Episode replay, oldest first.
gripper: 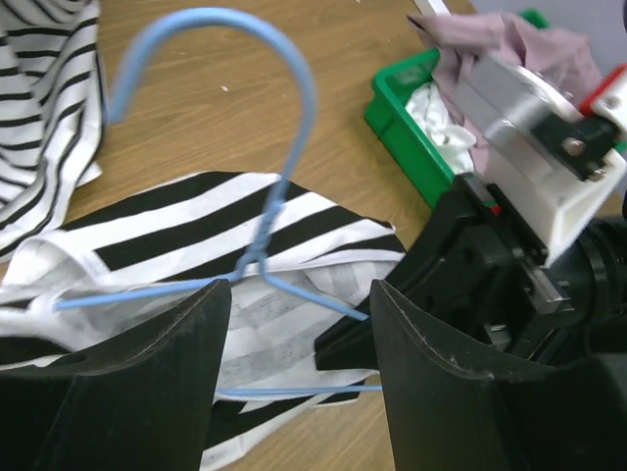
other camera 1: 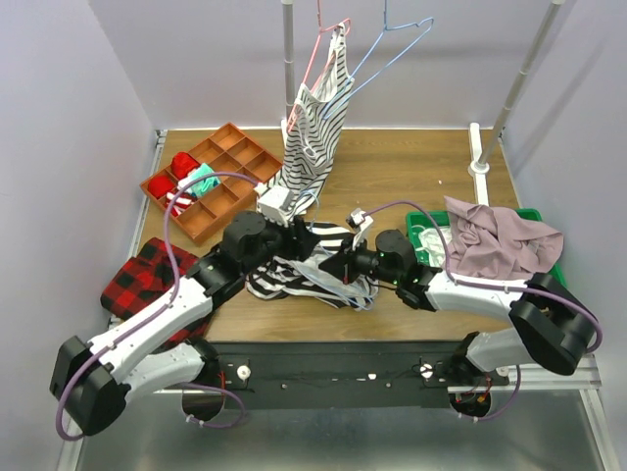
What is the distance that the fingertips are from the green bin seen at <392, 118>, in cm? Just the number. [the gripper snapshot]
31.8

